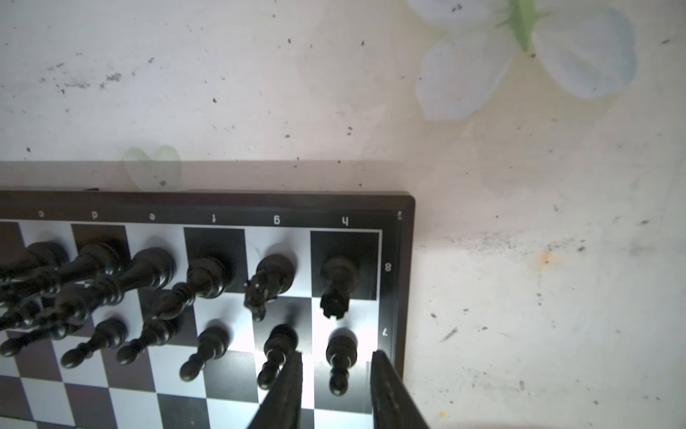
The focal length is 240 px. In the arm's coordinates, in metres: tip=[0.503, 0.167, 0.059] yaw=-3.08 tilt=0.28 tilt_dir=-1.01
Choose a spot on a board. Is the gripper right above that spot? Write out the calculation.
Board: at (222, 202)
Going straight down, the gripper lands at: (341, 322)
Offset right in the picture ≈ -0.056 m
Offset up in the picture ≈ 0.055 m
Picture right, in the arm's axes = (cos(yaw), sin(yaw)) = (cos(-3.08), sin(-3.08)) = (-0.998, -0.062)
Picture up, in the arm's axes = (-sin(yaw), cos(yaw)) = (0.062, -0.998)
Move = offset right * picture right + offset up * picture up = -0.056 * (-0.998, -0.062) + 0.055 * (0.062, -0.998) = (0.059, -0.051) m
New position = tip + move = (0.503, 0.167) + (0.059, -0.051) = (0.562, 0.116) m
Distance to move = sqrt(0.059^2 + (-0.051)^2) = 0.078 m
Lined up (within 0.02 m)? 0.078 >= 0.02, so no
